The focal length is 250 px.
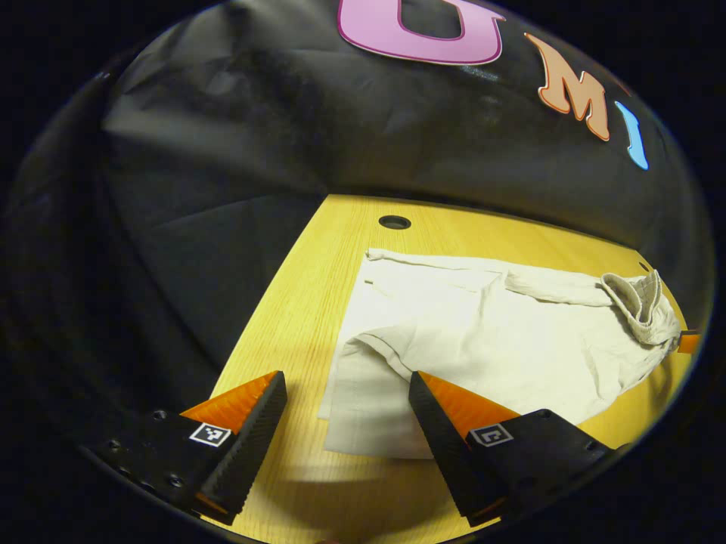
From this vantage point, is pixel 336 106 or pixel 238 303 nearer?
pixel 336 106

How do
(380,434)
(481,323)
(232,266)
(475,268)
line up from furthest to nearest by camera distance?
(232,266)
(475,268)
(481,323)
(380,434)

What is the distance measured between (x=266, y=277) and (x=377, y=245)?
33.3cm

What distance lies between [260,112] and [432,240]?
1.238 feet

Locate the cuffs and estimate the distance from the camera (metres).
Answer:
(366, 408), 0.139 metres

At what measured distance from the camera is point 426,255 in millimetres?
319

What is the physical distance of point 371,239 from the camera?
35.4 cm

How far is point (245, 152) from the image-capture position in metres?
0.340

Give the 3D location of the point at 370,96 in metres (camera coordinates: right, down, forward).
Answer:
(0.017, -0.330, 0.300)

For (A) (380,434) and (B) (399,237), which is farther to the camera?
(B) (399,237)

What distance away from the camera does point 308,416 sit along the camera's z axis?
13.3cm

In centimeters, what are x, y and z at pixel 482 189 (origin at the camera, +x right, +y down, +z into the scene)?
(24.9, -19.4, 43.1)

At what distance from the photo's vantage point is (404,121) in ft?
1.109

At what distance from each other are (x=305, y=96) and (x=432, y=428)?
1.562ft

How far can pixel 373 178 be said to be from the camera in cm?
43.7

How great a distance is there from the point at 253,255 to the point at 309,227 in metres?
0.197

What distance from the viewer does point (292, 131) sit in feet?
1.110

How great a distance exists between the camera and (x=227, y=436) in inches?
2.29
